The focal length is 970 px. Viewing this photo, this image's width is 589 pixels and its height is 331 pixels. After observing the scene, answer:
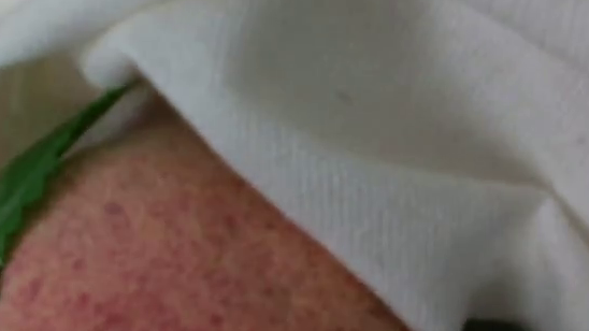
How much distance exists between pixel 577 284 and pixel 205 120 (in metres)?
0.05

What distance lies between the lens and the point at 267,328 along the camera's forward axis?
103mm

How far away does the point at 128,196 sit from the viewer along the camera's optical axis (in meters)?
0.11

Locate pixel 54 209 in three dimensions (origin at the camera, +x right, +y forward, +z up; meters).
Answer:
(-0.027, 0.107, -0.005)

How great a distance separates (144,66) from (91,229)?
0.068 ft

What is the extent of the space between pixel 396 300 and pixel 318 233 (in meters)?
0.01

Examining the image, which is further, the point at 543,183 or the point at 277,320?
the point at 543,183

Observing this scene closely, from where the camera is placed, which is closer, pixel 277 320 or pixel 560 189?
pixel 277 320

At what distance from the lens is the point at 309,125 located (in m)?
0.12

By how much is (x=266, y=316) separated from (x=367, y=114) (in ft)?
0.10

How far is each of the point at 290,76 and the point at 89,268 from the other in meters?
0.03

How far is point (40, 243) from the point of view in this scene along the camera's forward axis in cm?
10.5

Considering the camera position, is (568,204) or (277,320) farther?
(568,204)

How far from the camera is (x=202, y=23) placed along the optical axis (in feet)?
0.37

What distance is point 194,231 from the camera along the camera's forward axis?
105 millimetres

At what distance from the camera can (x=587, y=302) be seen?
12.1cm

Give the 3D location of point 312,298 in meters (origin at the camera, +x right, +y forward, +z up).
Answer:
(0.002, 0.106, -0.014)

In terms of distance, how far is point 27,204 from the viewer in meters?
0.11

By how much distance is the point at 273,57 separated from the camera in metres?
0.12

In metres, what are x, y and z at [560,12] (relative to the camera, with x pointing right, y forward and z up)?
(0.032, 0.121, 0.018)
